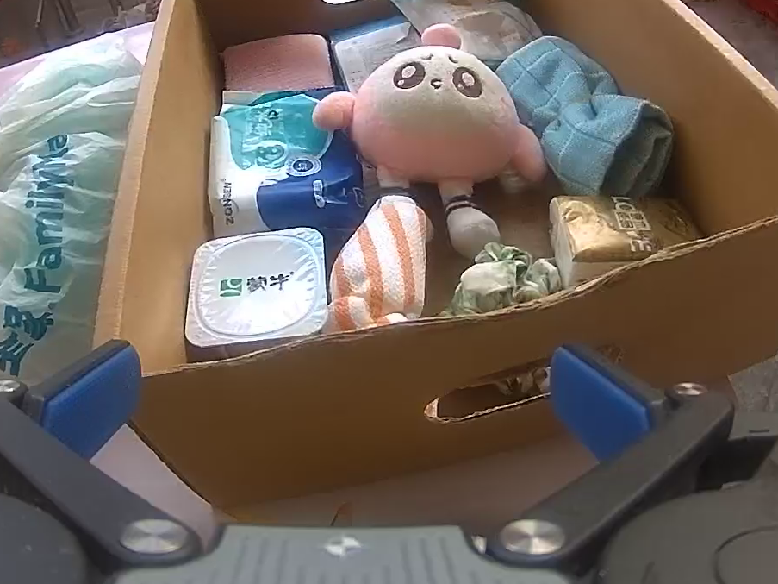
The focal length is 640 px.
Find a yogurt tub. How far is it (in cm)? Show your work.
Location: (257, 292)
Endpoints: (189, 295), (326, 280)
Apparent span = sqrt((326 - 189)^2 + (295 - 280)^2) = 138 px
True span ≈ 6.4 cm
Depth = focal length * true span / apparent span = 640 * 6.4 / 138 = 29.7 cm
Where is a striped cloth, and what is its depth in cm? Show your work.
Location: (382, 266)
Endpoints: (335, 260), (427, 268)
Apparent span = sqrt((427 - 335)^2 + (268 - 260)^2) = 92 px
True span ≈ 4.4 cm
Depth = focal length * true span / apparent span = 640 * 4.4 / 92 = 30.6 cm
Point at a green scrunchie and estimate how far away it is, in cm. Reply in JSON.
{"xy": [502, 275], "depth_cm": 29.0}
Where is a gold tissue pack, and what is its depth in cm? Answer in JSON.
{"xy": [623, 228], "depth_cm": 29.7}
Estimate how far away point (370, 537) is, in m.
0.057
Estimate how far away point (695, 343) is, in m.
0.231
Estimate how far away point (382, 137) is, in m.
0.361
